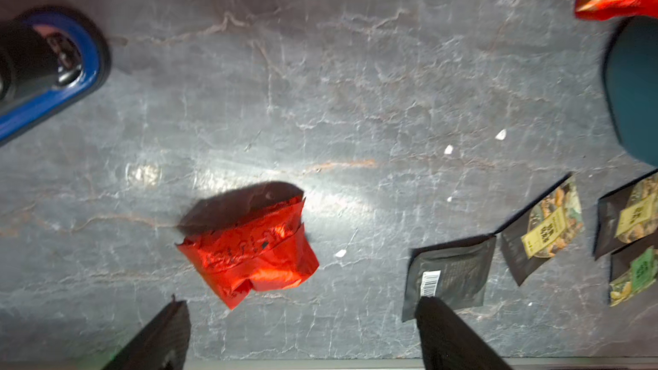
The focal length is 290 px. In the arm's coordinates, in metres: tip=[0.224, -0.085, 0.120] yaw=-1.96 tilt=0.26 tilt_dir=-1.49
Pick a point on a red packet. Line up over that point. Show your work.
Red packet: at (252, 247)
Where the gripper would land: (266, 171)
Gap right in the picture: about -0.014 m
Gap up in the picture: about -0.032 m
Picture right, in the arm's axes = (cos(yaw), sin(yaw)) = (cos(-1.96), sin(-1.96)) = (-0.379, -0.925)
Picture up, in the arm's axes = (-sin(yaw), cos(yaw)) = (0.925, -0.379)
Move = gap right * picture right + gap up * picture up = -0.014 * (-0.379, -0.925) + (-0.032) * (0.925, -0.379) = (-0.024, 0.025) m
New position = tip + move = (0.224, -0.085) + (-0.024, 0.025) = (0.200, -0.060) m
Distance to move = sqrt((-0.024)^2 + 0.025^2) = 0.035 m
Lined up to begin with (within 0.02 m)? 0.035 >= 0.02, so no
